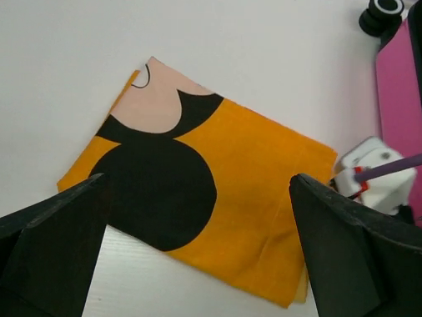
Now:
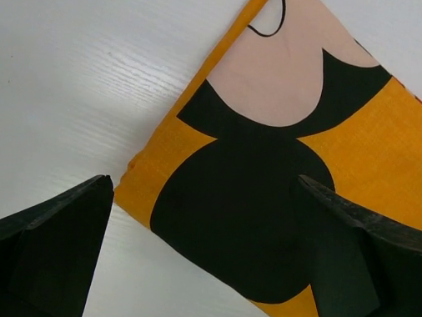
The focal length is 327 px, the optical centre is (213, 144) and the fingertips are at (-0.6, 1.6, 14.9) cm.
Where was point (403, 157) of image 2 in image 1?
[246, 140]
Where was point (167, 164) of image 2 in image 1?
[92, 162]
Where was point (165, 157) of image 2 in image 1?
[90, 158]
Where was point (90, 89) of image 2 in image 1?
[44, 128]
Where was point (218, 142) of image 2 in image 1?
[122, 145]
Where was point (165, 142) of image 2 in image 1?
[89, 149]
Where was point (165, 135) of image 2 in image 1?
[89, 146]
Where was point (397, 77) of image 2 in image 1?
[227, 98]
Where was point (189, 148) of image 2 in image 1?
[104, 150]
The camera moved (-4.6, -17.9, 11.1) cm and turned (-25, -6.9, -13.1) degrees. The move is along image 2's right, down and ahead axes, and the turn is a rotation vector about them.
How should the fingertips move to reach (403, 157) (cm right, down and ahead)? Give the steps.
Same point in image 1: (246, 140)
Lens distortion: small
Without the rotation = (246, 140) rotated by (25, 6.9, 13.1) degrees = (310, 0)
Shift in y = 0 − 157 = -157 px
Pixels from centre = 0 − 144 = -144 px
Depth = (focal length × move down − pixels from centre × move ahead) / shift = (327 × (-17.9) − (-144) × 11.1) / (-157) = (-5853.3 − (-1598.4)) / (-157) = -4254.9 / (-157) = 27.1 cm
Right of the camera ≈ 15.9 cm
Down from the camera ≈ 1.1 cm
Offset = (right, down, depth) − fingertips = (15.9, 1.1, 27.1) − (-0.6, 1.6, 14.9) = (16.5, -0.5, 12.2) cm
Is that point where the fingertips would close? no
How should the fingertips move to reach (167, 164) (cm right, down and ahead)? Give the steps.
Same point in image 1: (92, 162)
Lens distortion: small
Without the rotation = (92, 162) rotated by (25, 6.9, 13.1) degrees = (142, -10)
Shift in y = -10 − 164 = -174 px
Pixels from centre = -10 − 144 = -154 px
Depth = (focal length × move down − pixels from centre × move ahead) / shift = (327 × (-17.9) − (-154) × 11.1) / (-174) = (-5853.3 − (-1709.4)) / (-174) = -4143.9 / (-174) = 23.8 cm
Right of the camera = (x − centre x) × depth / focal length = (167 − 213) × 23.8 / 327 = -3.3 cm
Down from the camera = (y − centre y) × depth / focal length = (164 − 144) × 23.8 / 327 = 1.5 cm
Offset = (right, down, depth) − fingertips = (-3.3, 1.5, 23.8) − (-0.6, 1.6, 14.9) = (-2.7, -0.1, 8.9) cm
Is that point where the fingertips would close? no
